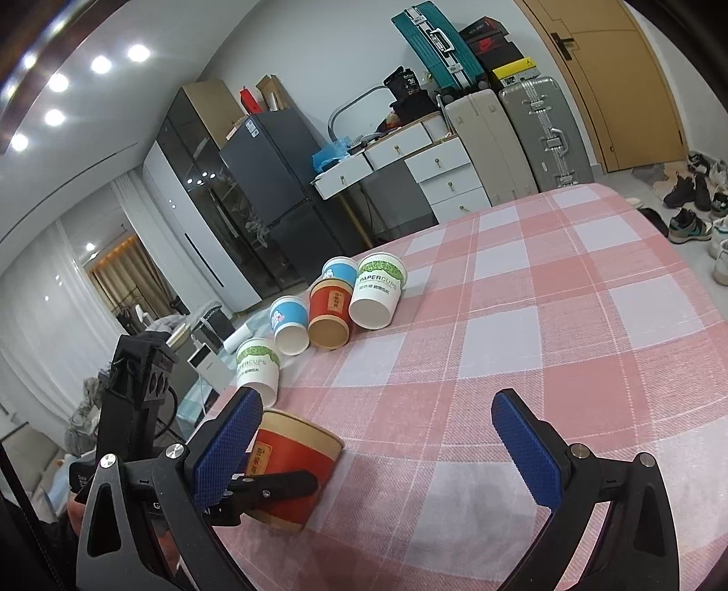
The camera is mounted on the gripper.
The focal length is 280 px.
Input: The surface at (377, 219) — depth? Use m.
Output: 2.539 metres.
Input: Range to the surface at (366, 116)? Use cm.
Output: 185.3 centimetres.
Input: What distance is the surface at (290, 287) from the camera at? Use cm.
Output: 294.7 centimetres.
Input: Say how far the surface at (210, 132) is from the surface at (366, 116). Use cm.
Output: 143.1 centimetres.
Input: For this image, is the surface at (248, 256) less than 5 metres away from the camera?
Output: Yes.
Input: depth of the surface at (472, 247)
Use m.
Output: 0.436 metres.
